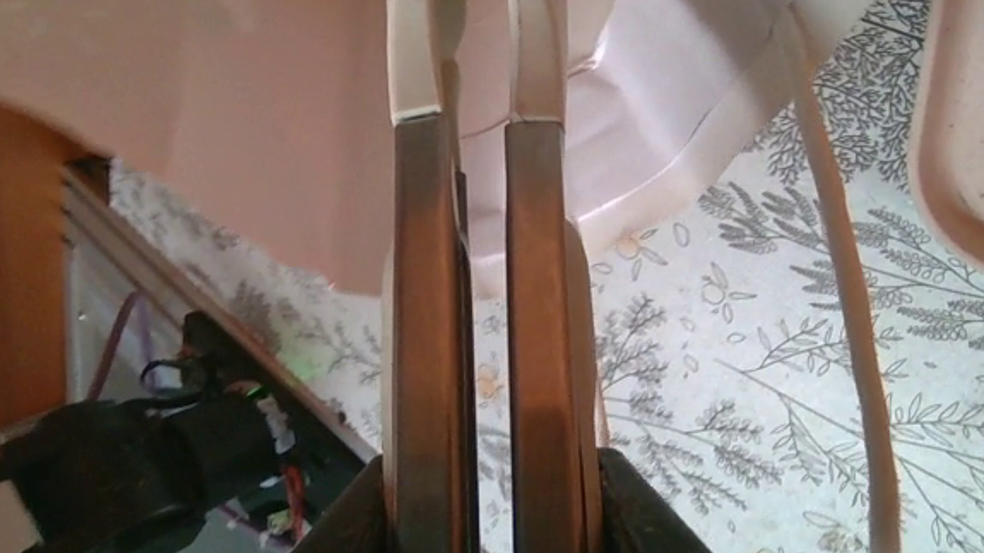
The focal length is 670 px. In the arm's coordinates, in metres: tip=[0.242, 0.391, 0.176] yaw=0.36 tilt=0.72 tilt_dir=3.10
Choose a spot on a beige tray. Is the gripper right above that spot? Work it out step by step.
Beige tray: pixel (967, 151)
Where the gripper would land: (804, 272)
Error right in the picture ~ 0.041 m
Error up in the picture ~ 0.040 m
Picture right, in the arm's axes = (cos(yaw), sin(yaw)) = (cos(0.36), sin(0.36)) = (0.936, 0.352)
Picture up, in the arm's axes = (-sin(yaw), cos(yaw)) = (-0.352, 0.936)
Move = error right * picture right + error up * picture up = 0.041 * (0.936, 0.352) + 0.040 * (-0.352, 0.936) = (0.024, 0.052) m
Target = tip + move = (0.242, 0.391) + (0.024, 0.052) = (0.266, 0.443) m
Length of the move = sqrt(0.024**2 + 0.052**2) = 0.057 m
Lined up (within 0.02 m)? 0.057 >= 0.02, so no
